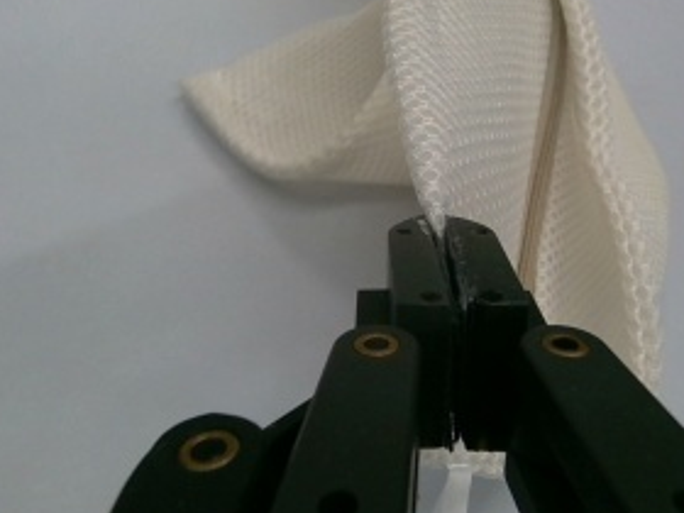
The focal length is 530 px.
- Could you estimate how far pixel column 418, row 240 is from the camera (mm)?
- approx. 115 mm
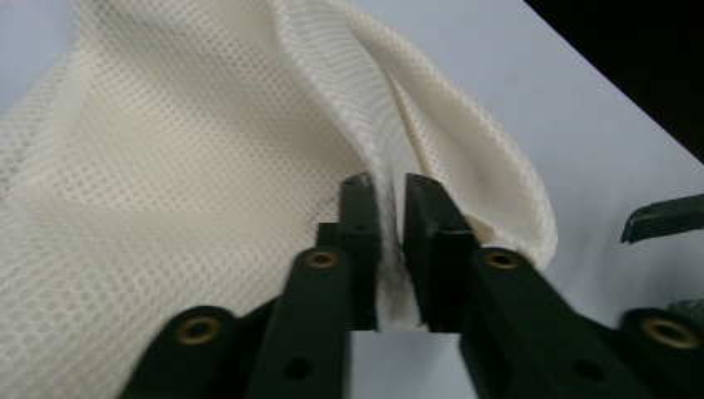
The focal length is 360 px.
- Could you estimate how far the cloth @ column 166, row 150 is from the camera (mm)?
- approx. 175 mm
